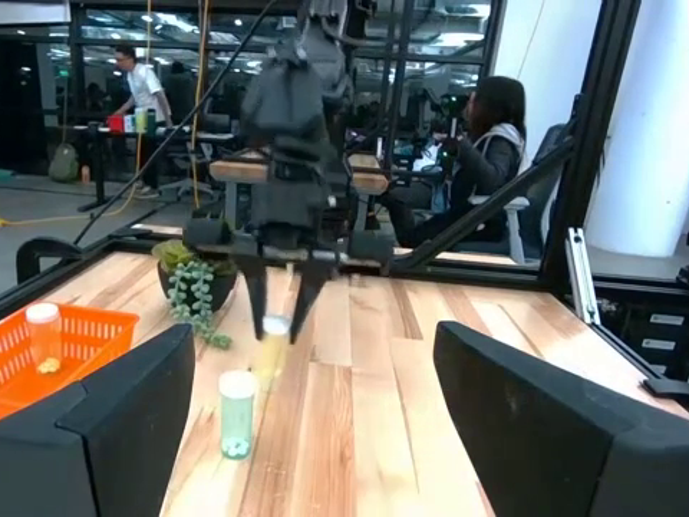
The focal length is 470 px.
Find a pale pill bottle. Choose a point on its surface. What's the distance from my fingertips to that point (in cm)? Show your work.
Where the fingertips would meet: pixel (320, 344), depth ≈ 11.0 cm
Pale pill bottle: pixel (42, 313), depth ≈ 42.2 cm
Forward = object depth - fingertip depth = 42.2 - 11.0 = 31.2 cm
Right of the fingertips ≈ -22.5 cm
Down from the fingertips ≈ 2.7 cm
Distance = sqrt(forward^2 + right^2 + down^2) = sqrt(31.2^2 + (-22.5)^2 + 2.7^2) = 38.6 cm
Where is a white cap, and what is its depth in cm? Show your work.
Pixel: (237, 381)
Edge pixels: (220, 384), (257, 384)
Size in the image = 257 - 220 = 37 px
Physical size ≈ 2.7 cm
Distance = focal length * physical size / size in the image = 470 * 2.7 / 37 = 34.3 cm
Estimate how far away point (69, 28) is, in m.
3.834
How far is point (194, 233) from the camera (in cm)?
42.0
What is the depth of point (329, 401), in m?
0.427
